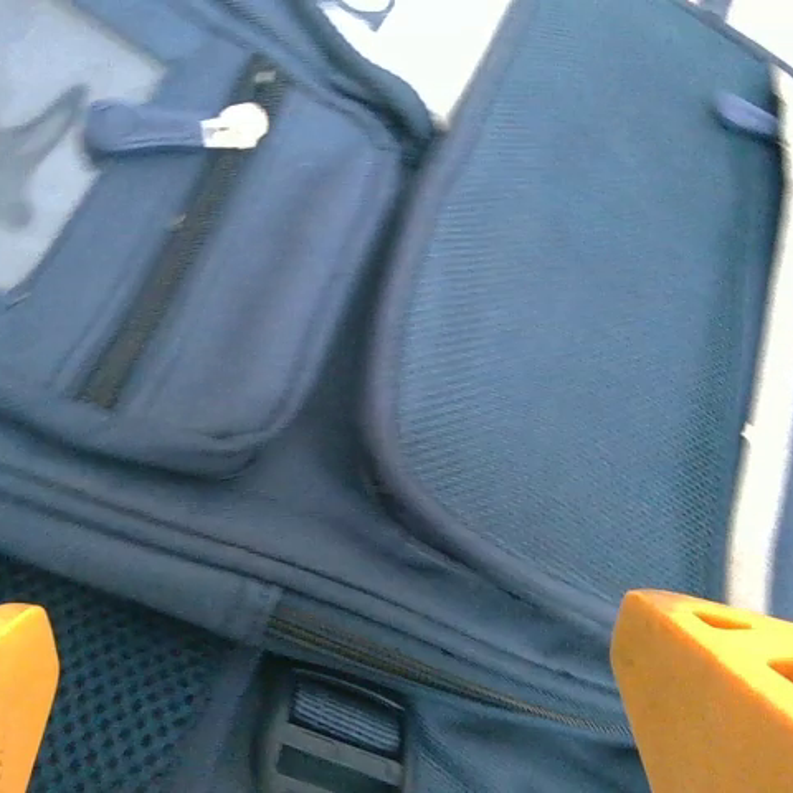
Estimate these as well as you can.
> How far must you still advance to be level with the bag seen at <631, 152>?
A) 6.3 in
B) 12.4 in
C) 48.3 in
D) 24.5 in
A) 6.3 in
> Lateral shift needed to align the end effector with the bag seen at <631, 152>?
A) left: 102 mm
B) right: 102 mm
B) right: 102 mm
